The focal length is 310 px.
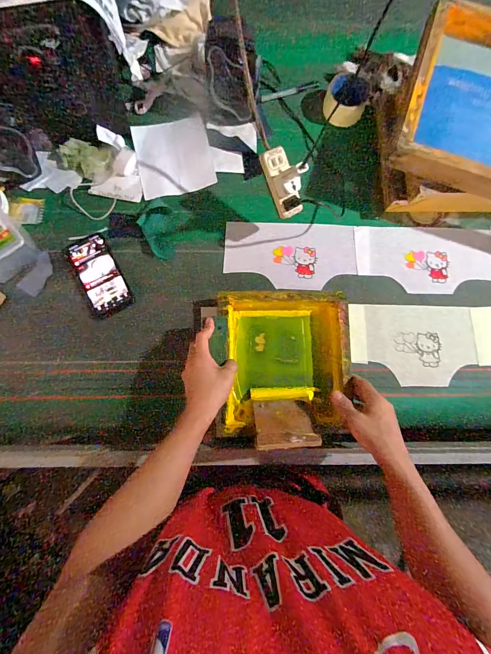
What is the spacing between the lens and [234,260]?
0.616m

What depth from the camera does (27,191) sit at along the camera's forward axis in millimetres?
630

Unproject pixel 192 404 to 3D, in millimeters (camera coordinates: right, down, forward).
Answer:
(-82, 120, 482)

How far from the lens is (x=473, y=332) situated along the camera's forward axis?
1.950ft

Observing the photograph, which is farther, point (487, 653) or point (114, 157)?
point (114, 157)

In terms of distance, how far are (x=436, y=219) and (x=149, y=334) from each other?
0.601m

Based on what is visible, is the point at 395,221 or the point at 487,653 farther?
the point at 395,221

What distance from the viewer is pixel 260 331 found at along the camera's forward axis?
597 millimetres

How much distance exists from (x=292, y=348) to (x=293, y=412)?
124 mm

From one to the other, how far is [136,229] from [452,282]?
626 mm

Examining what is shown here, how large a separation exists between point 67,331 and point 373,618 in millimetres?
588

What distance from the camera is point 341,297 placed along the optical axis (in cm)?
55.0

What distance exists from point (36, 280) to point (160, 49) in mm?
573

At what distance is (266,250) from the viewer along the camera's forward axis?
620 mm

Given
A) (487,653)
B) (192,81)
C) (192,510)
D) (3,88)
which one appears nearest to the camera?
(487,653)

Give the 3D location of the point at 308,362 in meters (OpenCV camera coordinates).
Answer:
(0.118, 0.067, 0.588)

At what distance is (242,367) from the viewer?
23.15 inches

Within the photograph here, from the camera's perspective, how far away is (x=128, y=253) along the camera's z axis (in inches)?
23.85

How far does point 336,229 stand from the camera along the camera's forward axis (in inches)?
24.64

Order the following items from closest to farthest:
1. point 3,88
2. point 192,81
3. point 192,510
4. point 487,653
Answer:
point 487,653 < point 192,510 < point 3,88 < point 192,81

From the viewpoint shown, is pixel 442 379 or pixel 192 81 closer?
pixel 442 379

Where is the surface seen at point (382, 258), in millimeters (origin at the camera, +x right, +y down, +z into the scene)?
(269, -135, 615)

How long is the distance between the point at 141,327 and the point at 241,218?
0.963 ft
